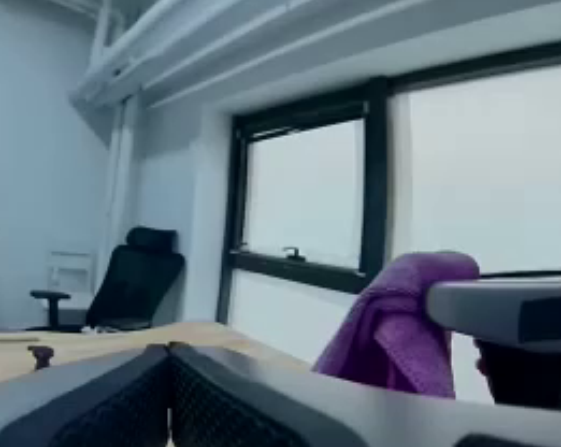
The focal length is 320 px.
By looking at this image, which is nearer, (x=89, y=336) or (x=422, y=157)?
(x=89, y=336)

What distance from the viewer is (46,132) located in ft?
6.153

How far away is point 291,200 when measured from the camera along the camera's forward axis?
5.834 feet

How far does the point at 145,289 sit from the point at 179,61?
1.279m

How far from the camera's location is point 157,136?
2081 millimetres

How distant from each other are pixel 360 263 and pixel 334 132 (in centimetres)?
63.3

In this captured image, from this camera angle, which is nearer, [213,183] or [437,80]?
[437,80]

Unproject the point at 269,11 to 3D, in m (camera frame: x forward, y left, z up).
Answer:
(1.232, -0.006, 0.874)

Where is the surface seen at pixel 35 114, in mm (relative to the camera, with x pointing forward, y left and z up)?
(1795, 1708, 780)

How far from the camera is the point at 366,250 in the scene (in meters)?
1.437

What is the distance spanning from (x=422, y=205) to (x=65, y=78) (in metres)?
2.462

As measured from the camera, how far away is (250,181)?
6.393 feet

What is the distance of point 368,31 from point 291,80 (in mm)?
417

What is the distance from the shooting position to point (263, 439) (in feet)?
0.237

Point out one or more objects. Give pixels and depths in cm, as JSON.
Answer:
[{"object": "purple cloth", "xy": [398, 312], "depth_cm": 19.4}]

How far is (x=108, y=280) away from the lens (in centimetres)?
171.4

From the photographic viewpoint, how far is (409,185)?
1.421m

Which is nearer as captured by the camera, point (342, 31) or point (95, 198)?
point (342, 31)
